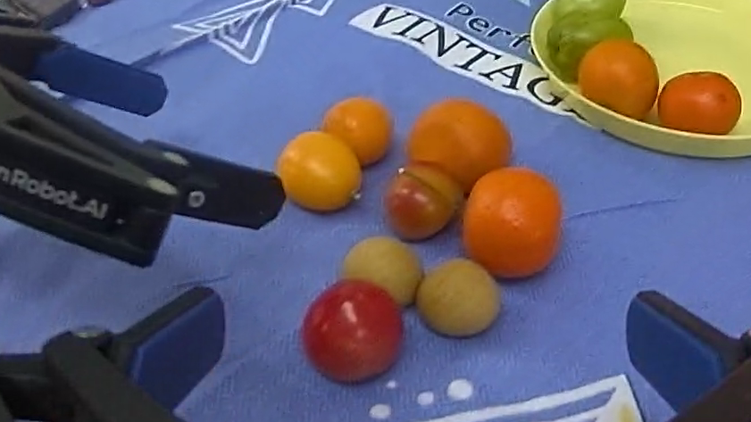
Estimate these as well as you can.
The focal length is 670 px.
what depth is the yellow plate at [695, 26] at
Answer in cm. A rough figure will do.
41
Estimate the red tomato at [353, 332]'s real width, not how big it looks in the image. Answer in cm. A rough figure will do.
3
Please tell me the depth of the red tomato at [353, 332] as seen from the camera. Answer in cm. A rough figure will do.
19
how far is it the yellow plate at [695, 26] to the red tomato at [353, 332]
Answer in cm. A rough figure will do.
32
